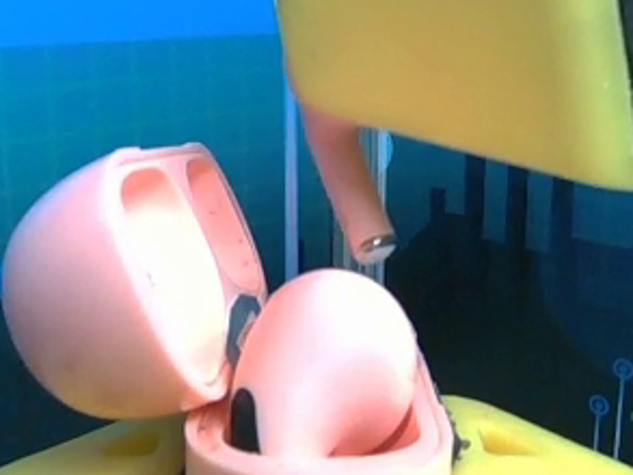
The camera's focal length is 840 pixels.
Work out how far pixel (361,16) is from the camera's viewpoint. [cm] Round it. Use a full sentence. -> Pixel (361,16) appears at a camera distance of 8 centimetres.
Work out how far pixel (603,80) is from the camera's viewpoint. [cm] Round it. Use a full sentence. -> Pixel (603,80) appears at a camera distance of 7 centimetres.
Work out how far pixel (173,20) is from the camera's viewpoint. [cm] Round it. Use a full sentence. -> Pixel (173,20) appears at a camera distance of 66 centimetres.
